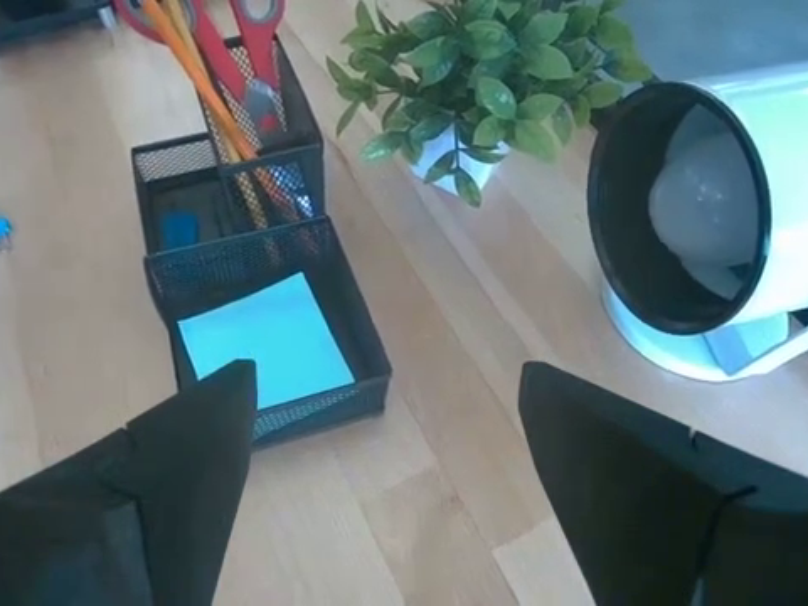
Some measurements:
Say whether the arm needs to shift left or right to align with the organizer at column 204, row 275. Left
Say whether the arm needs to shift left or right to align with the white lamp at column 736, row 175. Right
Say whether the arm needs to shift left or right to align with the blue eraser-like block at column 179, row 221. Left
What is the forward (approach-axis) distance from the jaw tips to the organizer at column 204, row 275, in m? 0.199 m
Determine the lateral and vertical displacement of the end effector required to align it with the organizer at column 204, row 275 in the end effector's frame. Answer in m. Left: 0.090 m, down: 0.039 m
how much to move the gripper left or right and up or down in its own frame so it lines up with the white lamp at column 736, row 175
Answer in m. Right: 0.152 m, up: 0.026 m
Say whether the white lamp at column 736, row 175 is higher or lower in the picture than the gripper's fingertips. Higher
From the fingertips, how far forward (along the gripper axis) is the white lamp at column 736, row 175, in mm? 133 mm
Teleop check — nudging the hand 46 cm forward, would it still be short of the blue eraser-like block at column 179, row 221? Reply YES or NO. NO
